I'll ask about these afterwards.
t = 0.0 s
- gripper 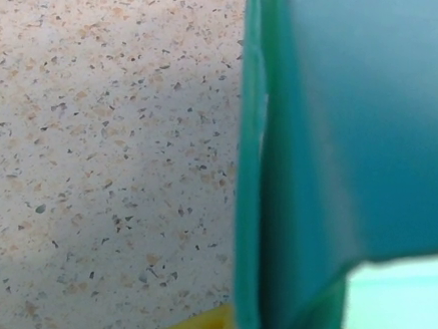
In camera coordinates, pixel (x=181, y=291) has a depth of 13.0 cm.
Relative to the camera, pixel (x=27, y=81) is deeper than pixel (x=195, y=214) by 2.7 cm.
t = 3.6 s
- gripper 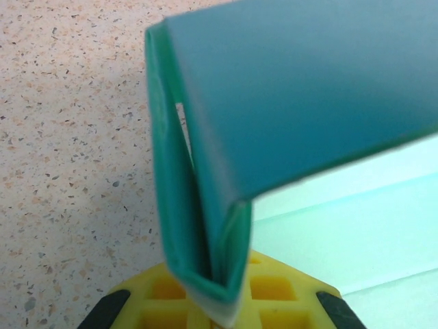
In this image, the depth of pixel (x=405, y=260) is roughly 13.1 cm.
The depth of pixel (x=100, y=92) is 16.4 cm.
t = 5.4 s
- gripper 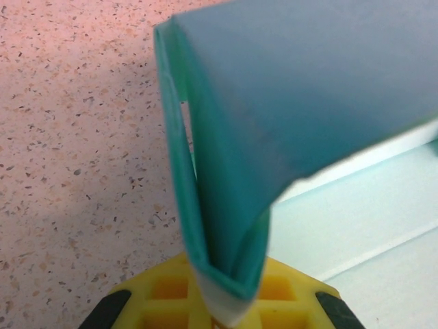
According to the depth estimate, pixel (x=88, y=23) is 17.1 cm from the camera.
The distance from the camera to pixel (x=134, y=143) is 14.2 cm.
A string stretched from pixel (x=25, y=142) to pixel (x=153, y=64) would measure 8.2 cm.
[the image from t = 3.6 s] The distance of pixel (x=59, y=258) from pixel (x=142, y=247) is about 3.8 cm.
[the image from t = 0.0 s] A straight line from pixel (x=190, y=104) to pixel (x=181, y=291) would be 7.6 cm long.
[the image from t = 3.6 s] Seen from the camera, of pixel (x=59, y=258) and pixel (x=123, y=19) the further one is pixel (x=123, y=19).
